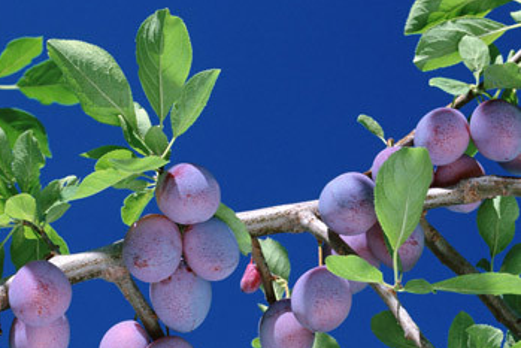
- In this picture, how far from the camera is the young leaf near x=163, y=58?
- 0.676 metres
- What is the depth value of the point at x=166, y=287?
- 0.695 metres
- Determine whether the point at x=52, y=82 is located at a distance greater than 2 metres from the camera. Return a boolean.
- False
